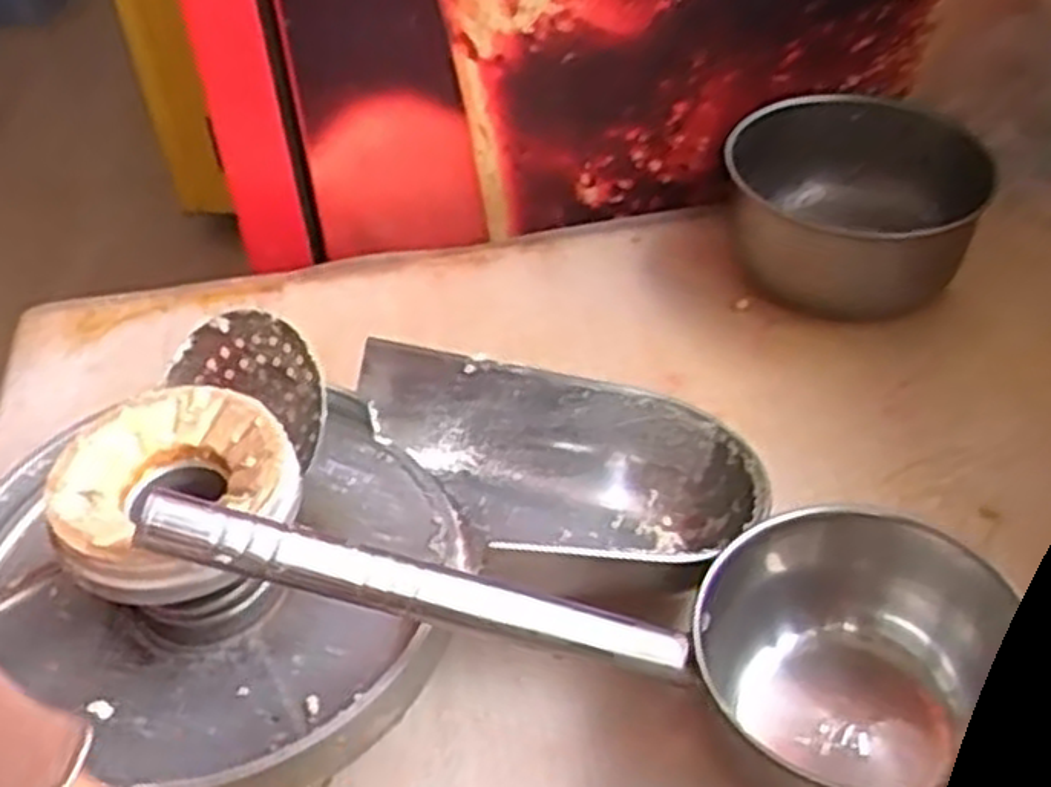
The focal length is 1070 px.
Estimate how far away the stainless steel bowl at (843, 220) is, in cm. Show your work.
Opposite edges: (728, 175), (997, 175)
Physical size ≈ 18.9 cm
Size in the image = 997 - 728 = 269 px
Depth = focal length * physical size / size in the image = 1070 * 18.9 / 269 = 75.2 cm
